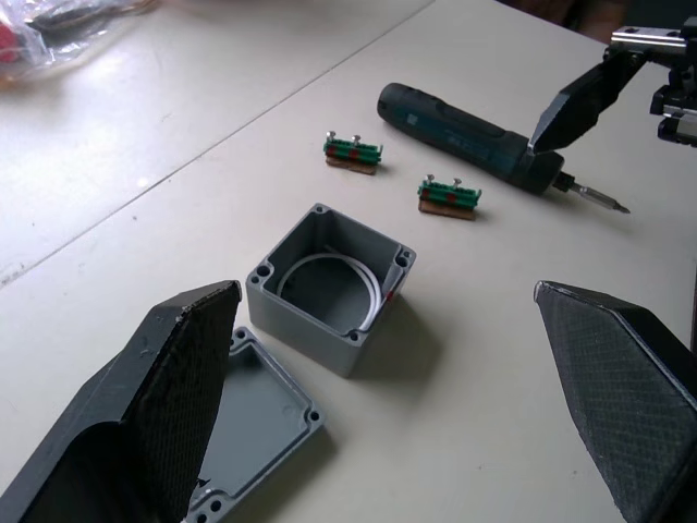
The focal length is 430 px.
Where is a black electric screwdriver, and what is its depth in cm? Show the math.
Position in the image: (460, 125)
Edge pixels: (380, 95), (626, 212)
Size in pixels = sqrt((626 - 380)^2 + (212 - 95)^2) = 272 px
Physical size: about 24.2 cm
Distance = focal length * physical size / size in pixels = 430 * 24.2 / 272 = 38.3 cm
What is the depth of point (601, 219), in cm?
37.3
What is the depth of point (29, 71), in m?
0.390
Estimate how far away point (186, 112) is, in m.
0.385
